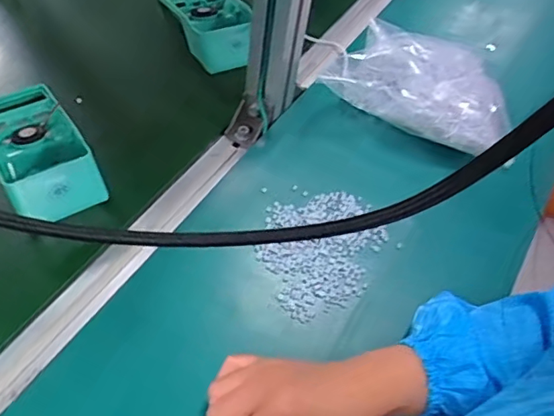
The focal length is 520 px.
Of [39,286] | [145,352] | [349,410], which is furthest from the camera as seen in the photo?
[39,286]

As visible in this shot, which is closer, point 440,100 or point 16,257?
point 16,257

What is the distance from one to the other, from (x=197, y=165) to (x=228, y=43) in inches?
6.08

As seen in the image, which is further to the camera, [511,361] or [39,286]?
[39,286]

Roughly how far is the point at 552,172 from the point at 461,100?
0.14 metres

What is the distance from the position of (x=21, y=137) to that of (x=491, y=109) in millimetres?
507

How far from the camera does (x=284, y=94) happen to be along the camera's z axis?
0.60m

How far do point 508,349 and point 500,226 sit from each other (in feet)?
0.77

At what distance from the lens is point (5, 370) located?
413 mm

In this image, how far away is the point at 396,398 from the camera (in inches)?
15.16

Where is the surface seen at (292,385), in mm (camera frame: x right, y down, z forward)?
(11, 128, 376)

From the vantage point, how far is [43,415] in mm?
399

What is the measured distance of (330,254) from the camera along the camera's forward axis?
1.658 feet

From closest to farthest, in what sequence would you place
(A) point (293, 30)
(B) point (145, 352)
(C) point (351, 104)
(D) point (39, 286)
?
(B) point (145, 352) < (D) point (39, 286) < (A) point (293, 30) < (C) point (351, 104)

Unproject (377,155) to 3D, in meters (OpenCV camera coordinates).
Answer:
(0.112, -0.058, 0.578)

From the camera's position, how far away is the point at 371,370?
1.300 ft

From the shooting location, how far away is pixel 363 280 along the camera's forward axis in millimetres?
495

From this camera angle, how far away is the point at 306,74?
0.62m

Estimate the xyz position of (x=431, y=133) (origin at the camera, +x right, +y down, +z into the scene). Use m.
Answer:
(0.173, -0.083, 0.583)

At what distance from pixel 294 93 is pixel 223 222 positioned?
192 millimetres

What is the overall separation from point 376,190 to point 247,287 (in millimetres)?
179

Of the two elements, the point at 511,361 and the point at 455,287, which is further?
the point at 455,287

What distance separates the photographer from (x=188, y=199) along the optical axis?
0.54 metres
